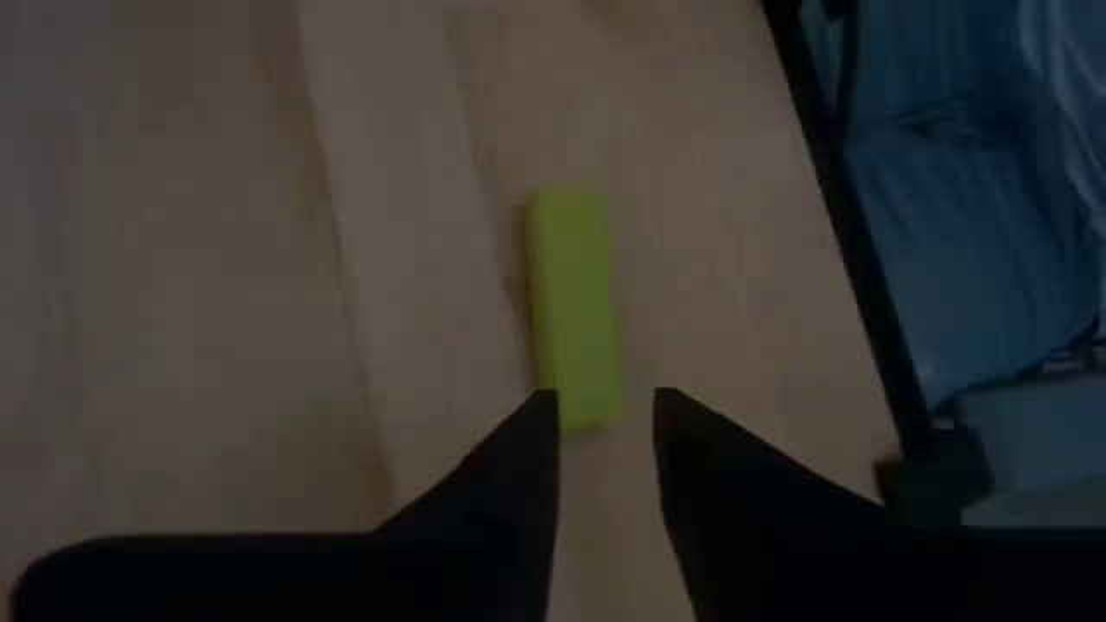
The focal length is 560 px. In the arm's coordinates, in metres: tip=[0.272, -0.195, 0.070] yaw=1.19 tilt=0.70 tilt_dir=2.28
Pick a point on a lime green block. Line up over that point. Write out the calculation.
Lime green block: pixel (578, 363)
Going straight down, the gripper lands at: (503, 435)
Gap right in the image ≈ 0.019 m
Gap up in the image ≈ 0.022 m
Image right, in the arm's axes = (cos(yaw), sin(yaw)) = (cos(1.19), sin(1.19)) = (0.372, 0.928)
Image up, in the arm's axes = (-sin(yaw), cos(yaw)) = (-0.928, 0.372)
Move = gap right * image right + gap up * image up = 0.019 * (0.372, 0.928) + 0.022 * (-0.928, 0.372) = (-0.013, 0.026) m
Target = tip + move = (0.272, -0.195) + (-0.013, 0.026) = (0.259, -0.169) m
Distance to move = sqrt((-0.013)^2 + 0.026^2) = 0.029 m
Lined up before the move (within 0.02 m)? 0.029 >= 0.02, so no
